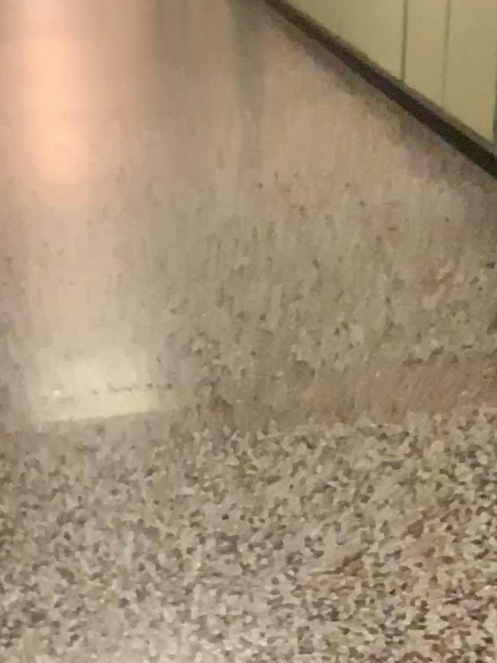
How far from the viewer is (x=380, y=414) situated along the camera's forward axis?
9.76 ft

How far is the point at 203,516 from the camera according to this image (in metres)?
2.56

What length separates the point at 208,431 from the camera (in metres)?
2.91

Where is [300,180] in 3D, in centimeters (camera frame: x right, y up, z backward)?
(20, 58, -473)

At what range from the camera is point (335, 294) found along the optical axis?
370 centimetres

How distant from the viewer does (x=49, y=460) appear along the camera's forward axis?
279cm

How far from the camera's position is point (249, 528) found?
99.2 inches

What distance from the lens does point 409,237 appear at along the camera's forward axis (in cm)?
417

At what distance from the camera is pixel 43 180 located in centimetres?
480

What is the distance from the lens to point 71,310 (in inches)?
142
